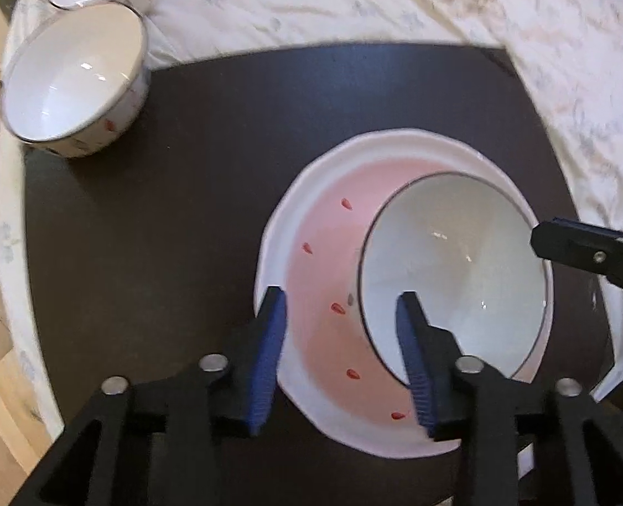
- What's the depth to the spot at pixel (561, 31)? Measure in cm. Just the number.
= 30.8
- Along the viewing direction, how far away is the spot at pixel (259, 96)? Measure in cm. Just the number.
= 23.2
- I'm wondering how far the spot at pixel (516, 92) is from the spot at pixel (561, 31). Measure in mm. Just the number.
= 202
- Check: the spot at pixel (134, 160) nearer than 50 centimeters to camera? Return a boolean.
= true
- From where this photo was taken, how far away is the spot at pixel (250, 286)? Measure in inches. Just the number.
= 8.4
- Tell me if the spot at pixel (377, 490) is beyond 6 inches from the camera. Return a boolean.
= true
